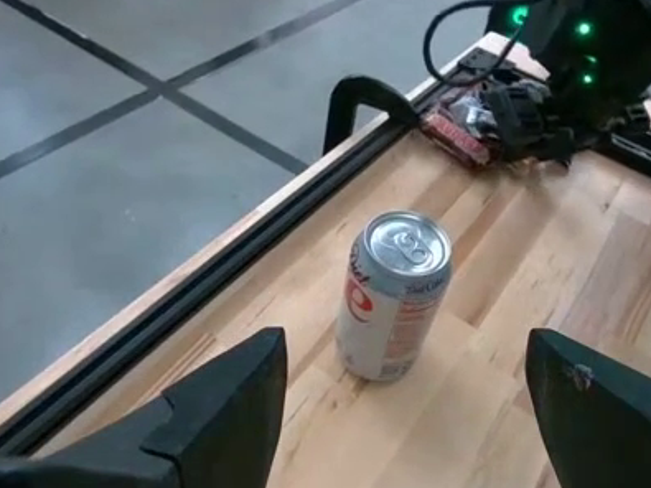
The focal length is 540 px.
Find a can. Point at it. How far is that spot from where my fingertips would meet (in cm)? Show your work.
Where the fingertips would meet: pixel (414, 357), depth: about 11.0 cm
Can: pixel (391, 297), depth: about 32.2 cm
Ahead = object depth - fingertip depth = 32.2 - 11.0 = 21.2 cm
Right of the fingertips: about 0.6 cm
Down from the fingertips: about 0.1 cm
Straight-line distance = sqrt(ahead^2 + right^2 + down^2) = sqrt(21.2^2 + 0.6^2 + 0.1^2) = 21.2 cm
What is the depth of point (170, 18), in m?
2.508
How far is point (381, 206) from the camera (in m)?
0.529
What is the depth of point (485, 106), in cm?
61.7
